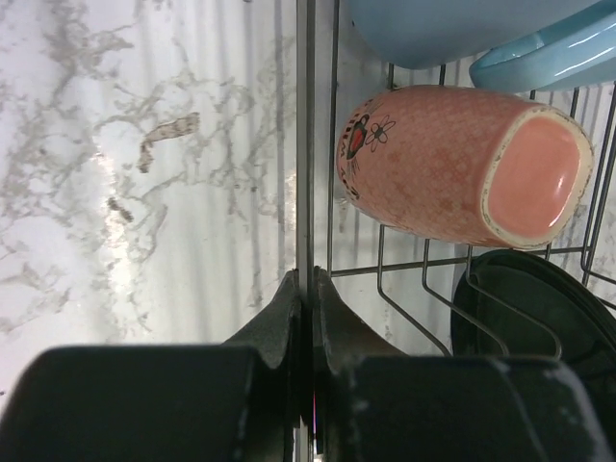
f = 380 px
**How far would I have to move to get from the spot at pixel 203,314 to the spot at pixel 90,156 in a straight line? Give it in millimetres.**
~100 millimetres.

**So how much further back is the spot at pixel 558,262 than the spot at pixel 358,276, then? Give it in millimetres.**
~48 millimetres.

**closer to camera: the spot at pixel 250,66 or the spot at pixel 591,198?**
The spot at pixel 250,66.

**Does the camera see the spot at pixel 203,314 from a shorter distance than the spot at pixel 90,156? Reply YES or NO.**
NO.

